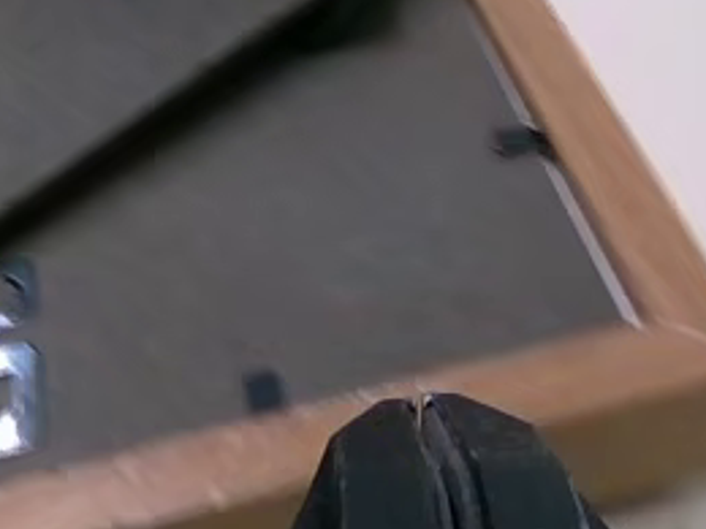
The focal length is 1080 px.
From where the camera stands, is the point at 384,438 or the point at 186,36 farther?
the point at 186,36

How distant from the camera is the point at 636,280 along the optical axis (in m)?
0.125

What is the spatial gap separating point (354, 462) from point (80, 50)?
94 mm

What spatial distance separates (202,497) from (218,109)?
6.3cm

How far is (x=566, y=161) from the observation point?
0.139 m

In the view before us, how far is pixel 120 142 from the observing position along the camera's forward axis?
145mm

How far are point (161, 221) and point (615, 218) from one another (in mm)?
57

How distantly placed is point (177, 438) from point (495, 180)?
2.12 inches

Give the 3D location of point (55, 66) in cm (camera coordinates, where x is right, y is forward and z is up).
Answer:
(-4.2, 15.2, 2.8)

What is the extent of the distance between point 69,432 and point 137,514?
0.014 meters

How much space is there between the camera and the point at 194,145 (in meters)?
0.147

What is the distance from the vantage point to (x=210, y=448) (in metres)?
0.112

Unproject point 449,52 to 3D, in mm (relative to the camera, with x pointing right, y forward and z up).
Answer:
(14, 157, 30)

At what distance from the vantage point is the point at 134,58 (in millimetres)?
151

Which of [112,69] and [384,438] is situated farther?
[112,69]

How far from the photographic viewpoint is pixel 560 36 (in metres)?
0.157

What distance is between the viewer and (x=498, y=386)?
0.117 metres

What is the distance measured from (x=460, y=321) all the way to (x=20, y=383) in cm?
5.1

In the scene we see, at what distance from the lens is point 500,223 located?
135 mm

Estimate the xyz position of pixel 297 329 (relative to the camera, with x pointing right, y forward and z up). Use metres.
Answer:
(-0.007, 0.126, -0.008)
